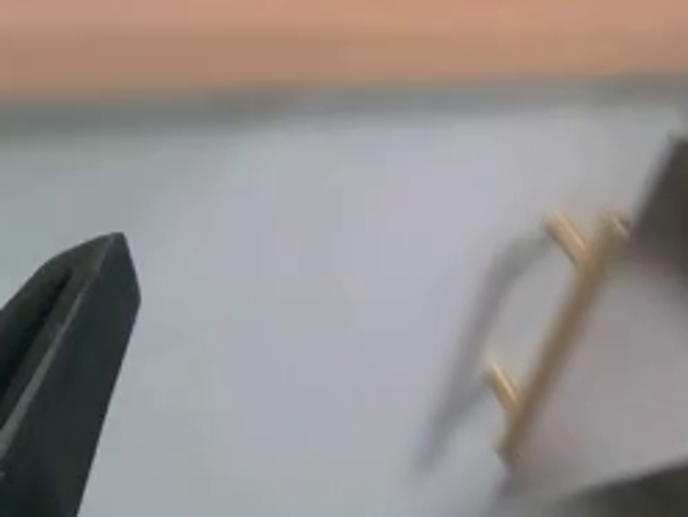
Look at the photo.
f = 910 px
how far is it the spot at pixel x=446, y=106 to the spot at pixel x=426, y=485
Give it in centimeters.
27.5 centimeters

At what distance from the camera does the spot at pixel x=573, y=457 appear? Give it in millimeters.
591 millimeters

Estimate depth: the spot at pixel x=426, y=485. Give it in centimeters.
49.9 centimeters

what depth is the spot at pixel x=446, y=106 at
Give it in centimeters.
28.8 centimeters

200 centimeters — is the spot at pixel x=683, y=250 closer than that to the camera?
yes

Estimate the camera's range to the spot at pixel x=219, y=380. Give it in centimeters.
35.3 centimeters

